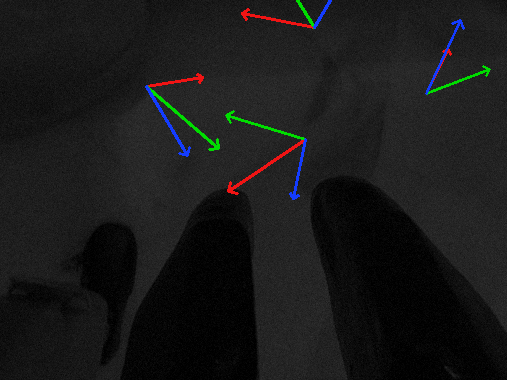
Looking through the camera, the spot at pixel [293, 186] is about 68.9 cm away.
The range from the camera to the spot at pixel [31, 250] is 63.1 cm.
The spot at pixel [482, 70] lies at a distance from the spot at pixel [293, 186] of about 35.2 cm.
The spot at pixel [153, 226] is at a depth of 65.8 cm.
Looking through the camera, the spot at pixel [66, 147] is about 62.4 cm away.
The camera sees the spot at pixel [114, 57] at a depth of 51.4 cm.
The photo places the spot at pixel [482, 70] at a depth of 74.0 cm.
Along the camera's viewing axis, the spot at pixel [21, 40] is 40.4 cm out.
